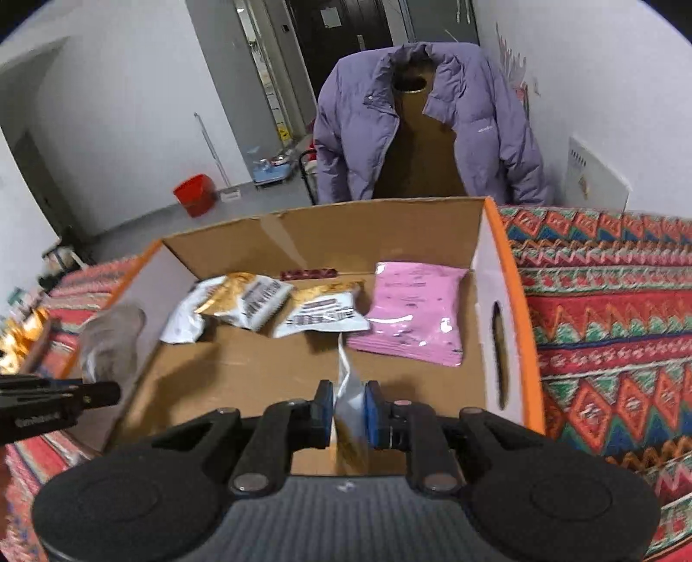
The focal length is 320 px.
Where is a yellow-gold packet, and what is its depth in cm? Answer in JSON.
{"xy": [246, 299], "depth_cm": 25.9}
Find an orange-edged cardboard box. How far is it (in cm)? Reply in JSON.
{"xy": [241, 369], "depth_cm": 23.9}
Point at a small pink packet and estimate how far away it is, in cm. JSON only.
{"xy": [411, 317], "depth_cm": 21.3}
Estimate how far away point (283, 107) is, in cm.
296.4
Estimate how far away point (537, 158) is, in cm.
70.6
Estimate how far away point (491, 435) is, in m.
0.073
